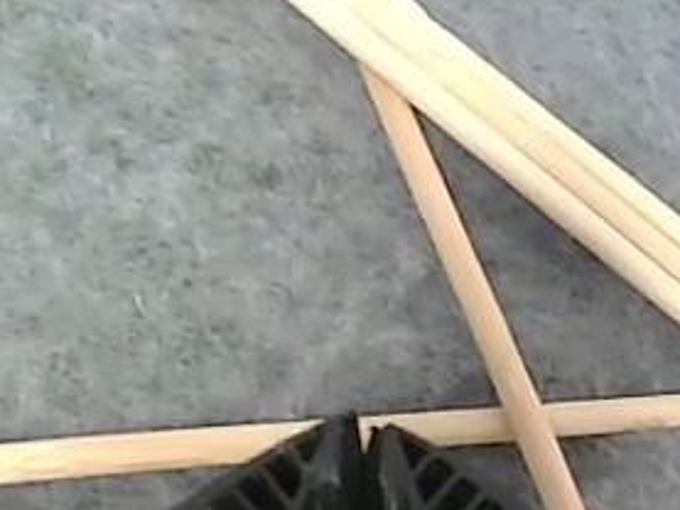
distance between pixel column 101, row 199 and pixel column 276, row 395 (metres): 0.041
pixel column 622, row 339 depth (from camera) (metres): 0.190
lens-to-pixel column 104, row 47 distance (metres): 0.188
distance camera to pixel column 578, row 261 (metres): 0.194
